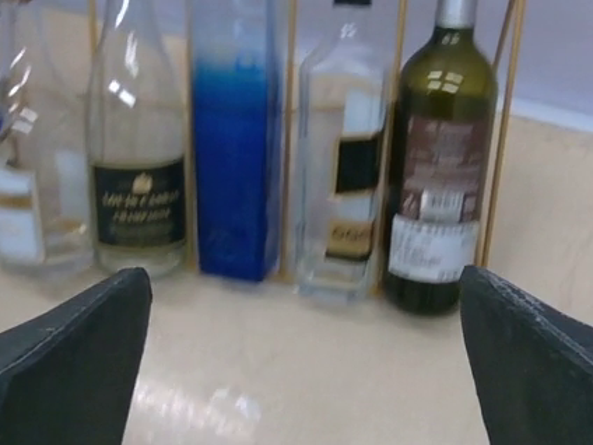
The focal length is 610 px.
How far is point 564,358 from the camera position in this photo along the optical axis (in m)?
0.093

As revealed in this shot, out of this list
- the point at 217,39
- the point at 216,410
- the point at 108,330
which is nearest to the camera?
the point at 108,330

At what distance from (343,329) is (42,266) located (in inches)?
10.38

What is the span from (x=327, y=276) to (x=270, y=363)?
0.096 meters

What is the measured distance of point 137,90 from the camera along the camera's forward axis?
48.1 centimetres

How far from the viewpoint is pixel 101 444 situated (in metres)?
0.119

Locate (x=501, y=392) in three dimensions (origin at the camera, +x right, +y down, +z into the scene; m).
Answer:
(0.038, 0.031, 0.111)

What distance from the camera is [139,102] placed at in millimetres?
483

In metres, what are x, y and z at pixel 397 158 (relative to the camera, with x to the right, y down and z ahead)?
(0.076, -0.048, 0.454)

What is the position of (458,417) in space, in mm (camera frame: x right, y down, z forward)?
(130, 157, 490)

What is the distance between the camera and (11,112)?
477 mm

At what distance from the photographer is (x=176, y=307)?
22.14 inches

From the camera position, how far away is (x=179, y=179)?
50.8cm

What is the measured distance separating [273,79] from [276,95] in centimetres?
1.3

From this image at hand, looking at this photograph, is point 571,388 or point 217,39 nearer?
point 571,388

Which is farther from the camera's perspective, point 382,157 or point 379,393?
point 379,393

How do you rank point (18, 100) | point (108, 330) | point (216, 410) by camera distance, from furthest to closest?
1. point (216, 410)
2. point (18, 100)
3. point (108, 330)

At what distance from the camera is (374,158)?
45.5cm

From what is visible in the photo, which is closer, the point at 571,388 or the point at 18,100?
the point at 571,388

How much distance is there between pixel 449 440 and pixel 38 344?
1.460 ft

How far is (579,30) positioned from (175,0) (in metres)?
0.429

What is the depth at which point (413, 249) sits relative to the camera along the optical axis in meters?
0.463

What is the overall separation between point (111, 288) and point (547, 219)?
1.660 ft
